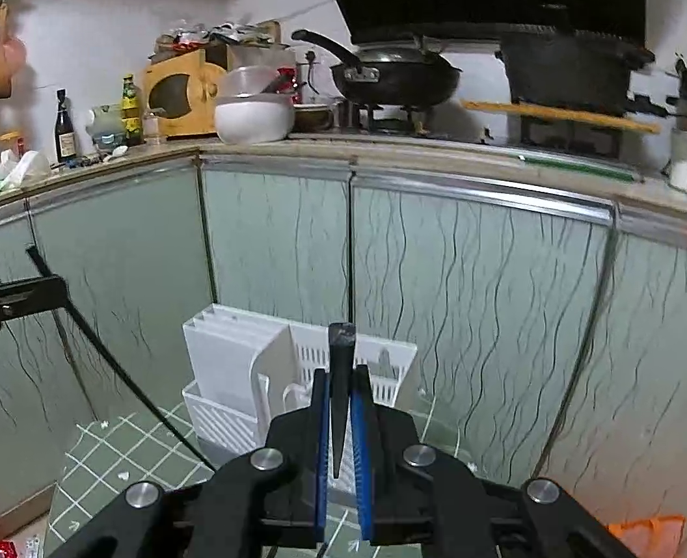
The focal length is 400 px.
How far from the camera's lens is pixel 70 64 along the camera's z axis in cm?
97.1

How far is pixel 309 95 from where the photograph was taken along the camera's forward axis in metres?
1.349

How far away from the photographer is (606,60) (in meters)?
0.548

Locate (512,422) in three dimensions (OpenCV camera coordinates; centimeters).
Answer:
(31.6, 26.6, 66.6)

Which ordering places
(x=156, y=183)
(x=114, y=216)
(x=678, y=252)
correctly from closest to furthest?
(x=678, y=252) < (x=114, y=216) < (x=156, y=183)

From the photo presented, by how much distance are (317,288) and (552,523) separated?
2.585 feet

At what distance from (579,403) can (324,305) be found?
0.539 meters

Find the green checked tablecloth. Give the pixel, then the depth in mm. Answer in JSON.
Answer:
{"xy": [110, 475], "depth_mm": 404}

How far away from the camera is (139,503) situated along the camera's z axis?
0.201ft

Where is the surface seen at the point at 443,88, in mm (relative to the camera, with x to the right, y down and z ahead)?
(234, -445, 838)

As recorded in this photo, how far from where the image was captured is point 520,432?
0.661m

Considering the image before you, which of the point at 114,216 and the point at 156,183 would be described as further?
the point at 156,183

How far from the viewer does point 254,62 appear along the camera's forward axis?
1105mm

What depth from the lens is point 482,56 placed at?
0.984 metres

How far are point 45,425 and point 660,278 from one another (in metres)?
1.216

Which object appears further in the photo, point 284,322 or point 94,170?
point 94,170

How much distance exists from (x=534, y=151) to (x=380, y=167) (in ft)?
0.898

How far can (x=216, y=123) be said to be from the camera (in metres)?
0.847
